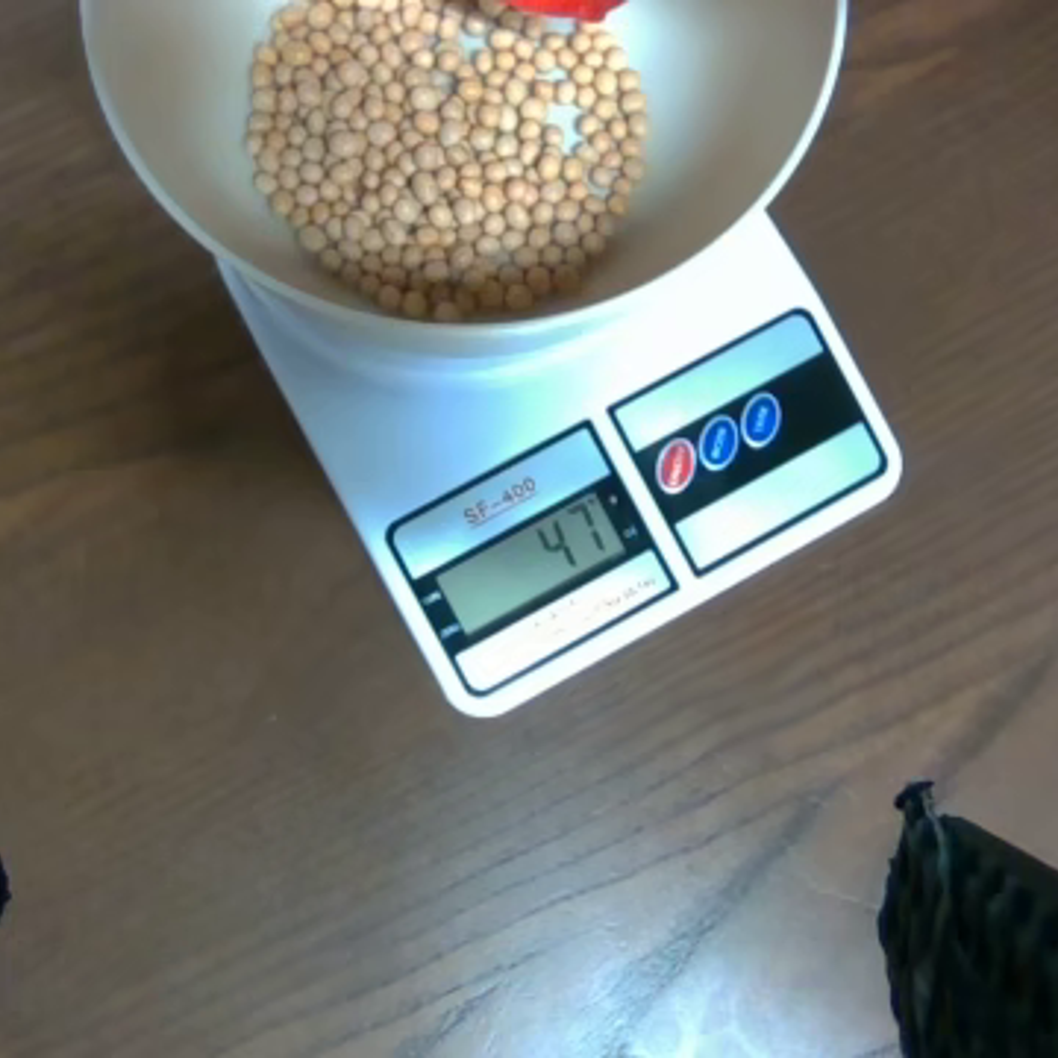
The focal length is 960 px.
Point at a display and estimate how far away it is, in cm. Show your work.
Location: (568, 545)
Opposite edges: (451, 603), (611, 522)
Size in the image = sqrt((611 - 451)^2 + (603 - 522)^2) = 179 px
Physical size: about 5.1 cm
Distance from the camera = focal length * physical size / size in the image = 960 * 5.1 / 179 = 27.4 cm
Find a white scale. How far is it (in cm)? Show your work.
Location: (580, 483)
Opposite edges: (344, 501), (795, 261)
Size in the image = sqrt((795 - 344)^2 + (501 - 261)^2) = 511 px
Physical size: about 15.1 cm
Distance from the camera = focal length * physical size / size in the image = 960 * 15.1 / 511 = 28.4 cm
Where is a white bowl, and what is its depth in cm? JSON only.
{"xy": [739, 57], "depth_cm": 23.6}
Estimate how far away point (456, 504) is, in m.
0.271
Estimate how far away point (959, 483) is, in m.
0.292
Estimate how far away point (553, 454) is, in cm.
27.3
